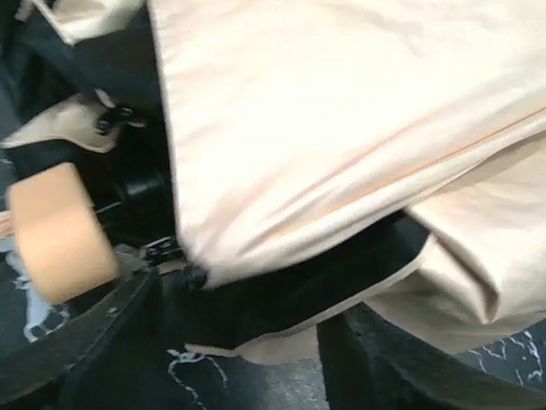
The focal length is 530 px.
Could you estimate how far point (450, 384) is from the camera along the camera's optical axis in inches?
3.06

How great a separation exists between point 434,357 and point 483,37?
69 mm

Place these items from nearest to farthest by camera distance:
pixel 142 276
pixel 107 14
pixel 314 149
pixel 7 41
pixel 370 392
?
pixel 370 392
pixel 314 149
pixel 142 276
pixel 107 14
pixel 7 41

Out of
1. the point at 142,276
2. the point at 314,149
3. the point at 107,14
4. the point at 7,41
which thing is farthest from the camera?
the point at 7,41

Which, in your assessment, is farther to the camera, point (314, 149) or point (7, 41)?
point (7, 41)

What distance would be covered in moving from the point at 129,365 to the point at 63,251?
0.148 ft

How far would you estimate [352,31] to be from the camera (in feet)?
0.379

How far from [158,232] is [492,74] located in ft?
0.308

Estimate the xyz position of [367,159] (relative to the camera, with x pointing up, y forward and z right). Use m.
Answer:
(0.008, 0.102, 0.018)

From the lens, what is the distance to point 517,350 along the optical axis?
228 millimetres

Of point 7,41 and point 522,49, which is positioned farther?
point 7,41

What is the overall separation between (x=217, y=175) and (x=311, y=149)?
0.019 metres

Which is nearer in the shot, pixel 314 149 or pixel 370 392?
pixel 370 392

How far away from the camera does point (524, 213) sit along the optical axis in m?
0.110

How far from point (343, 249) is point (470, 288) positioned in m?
0.025

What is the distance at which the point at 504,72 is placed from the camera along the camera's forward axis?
0.371ft

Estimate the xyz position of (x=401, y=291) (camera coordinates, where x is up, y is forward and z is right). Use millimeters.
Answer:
(-19, 116, 28)

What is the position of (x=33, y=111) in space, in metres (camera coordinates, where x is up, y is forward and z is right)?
(0.035, 0.197, -0.090)

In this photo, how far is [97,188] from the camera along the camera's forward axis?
15.1 centimetres

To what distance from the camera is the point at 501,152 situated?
0.113 metres

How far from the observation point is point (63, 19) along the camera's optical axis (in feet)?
0.559

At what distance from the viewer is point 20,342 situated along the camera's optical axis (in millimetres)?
189

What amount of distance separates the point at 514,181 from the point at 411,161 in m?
0.027
